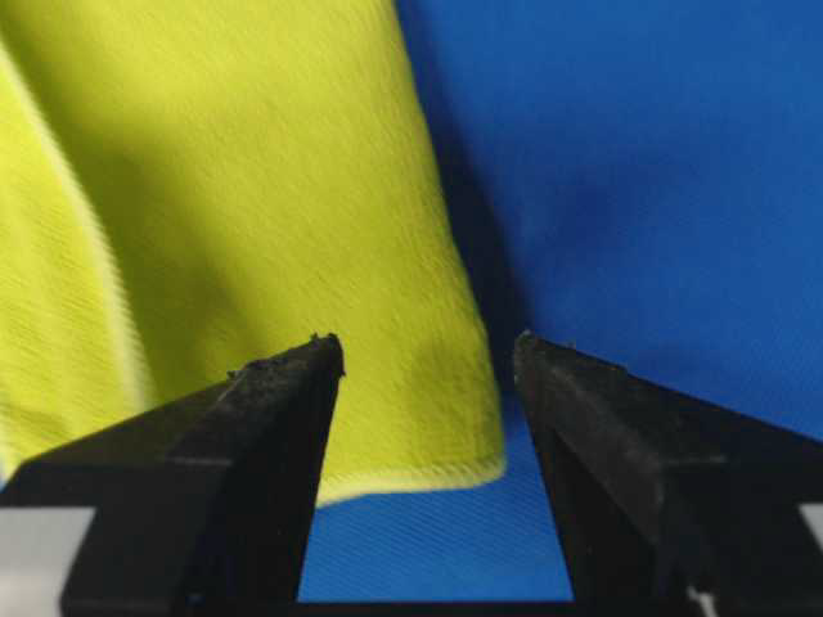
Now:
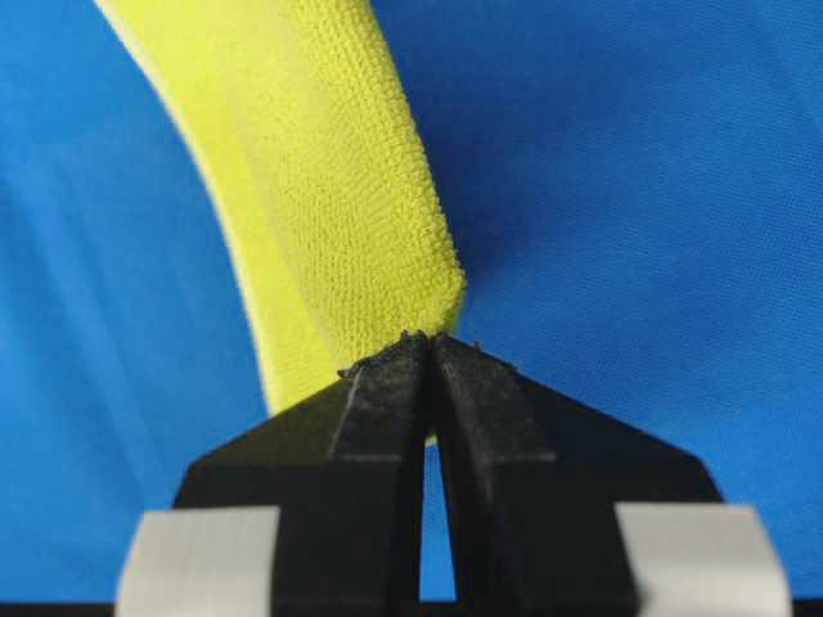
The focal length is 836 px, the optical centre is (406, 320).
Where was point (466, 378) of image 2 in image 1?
on the gripper
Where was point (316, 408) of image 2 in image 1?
on the gripper
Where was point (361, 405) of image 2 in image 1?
on the gripper
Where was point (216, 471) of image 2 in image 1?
on the gripper
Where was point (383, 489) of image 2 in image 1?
on the gripper
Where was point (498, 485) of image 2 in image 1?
on the gripper
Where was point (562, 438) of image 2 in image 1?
on the gripper
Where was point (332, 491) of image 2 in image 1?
on the gripper
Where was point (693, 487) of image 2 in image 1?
on the gripper
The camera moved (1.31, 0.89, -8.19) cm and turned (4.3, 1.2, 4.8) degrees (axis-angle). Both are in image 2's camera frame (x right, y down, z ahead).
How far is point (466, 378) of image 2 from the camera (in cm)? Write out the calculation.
Match in image 1: it moves with the camera, so can't triangulate
Depth by eye ≈ 12.1 cm
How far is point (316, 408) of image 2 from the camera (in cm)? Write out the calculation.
Match in image 1: it moves with the camera, so can't triangulate
Depth by eye ≈ 10.6 cm
